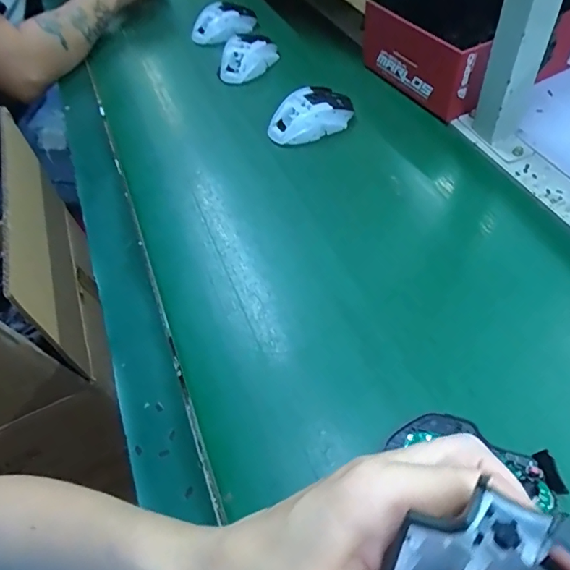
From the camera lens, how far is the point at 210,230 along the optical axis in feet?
1.597

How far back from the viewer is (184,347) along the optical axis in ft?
1.375

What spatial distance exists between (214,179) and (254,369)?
0.244m

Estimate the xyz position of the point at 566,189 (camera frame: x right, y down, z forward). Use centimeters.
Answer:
(30.0, -10.2, 46.9)

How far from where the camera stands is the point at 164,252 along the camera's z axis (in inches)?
19.18

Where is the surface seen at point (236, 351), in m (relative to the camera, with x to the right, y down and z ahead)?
(-0.043, 0.058, 0.401)

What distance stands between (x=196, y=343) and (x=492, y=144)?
1.329 ft

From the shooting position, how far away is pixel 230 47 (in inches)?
24.98

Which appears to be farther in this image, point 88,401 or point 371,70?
point 371,70

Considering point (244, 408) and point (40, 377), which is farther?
point (40, 377)

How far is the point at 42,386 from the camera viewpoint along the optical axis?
20.09 inches

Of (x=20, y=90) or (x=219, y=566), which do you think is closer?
(x=219, y=566)

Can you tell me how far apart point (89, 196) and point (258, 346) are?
29.6 cm

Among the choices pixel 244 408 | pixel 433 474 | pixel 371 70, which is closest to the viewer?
pixel 433 474

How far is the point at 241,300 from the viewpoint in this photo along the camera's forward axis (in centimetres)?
42.6

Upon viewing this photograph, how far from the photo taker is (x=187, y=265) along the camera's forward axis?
47.0cm

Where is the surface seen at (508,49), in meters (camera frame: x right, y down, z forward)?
(0.224, -0.235, 0.435)

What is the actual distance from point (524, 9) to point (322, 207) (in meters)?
0.267

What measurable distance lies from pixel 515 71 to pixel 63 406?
0.623 m

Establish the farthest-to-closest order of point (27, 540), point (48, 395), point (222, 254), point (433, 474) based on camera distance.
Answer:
point (48, 395)
point (222, 254)
point (27, 540)
point (433, 474)

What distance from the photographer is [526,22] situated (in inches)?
15.98

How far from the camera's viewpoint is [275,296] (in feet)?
1.412

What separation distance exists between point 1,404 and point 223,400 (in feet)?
0.914
